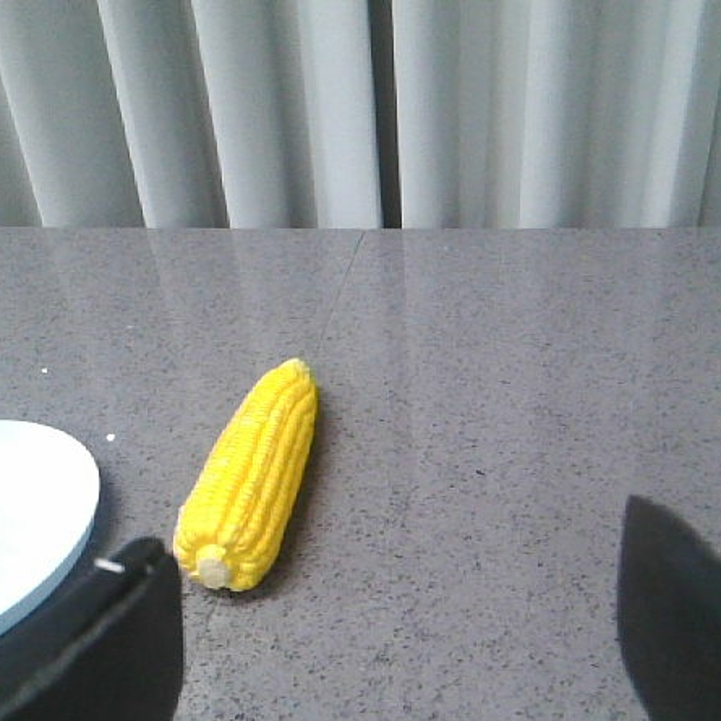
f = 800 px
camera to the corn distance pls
0.369 m
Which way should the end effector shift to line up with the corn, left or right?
Left
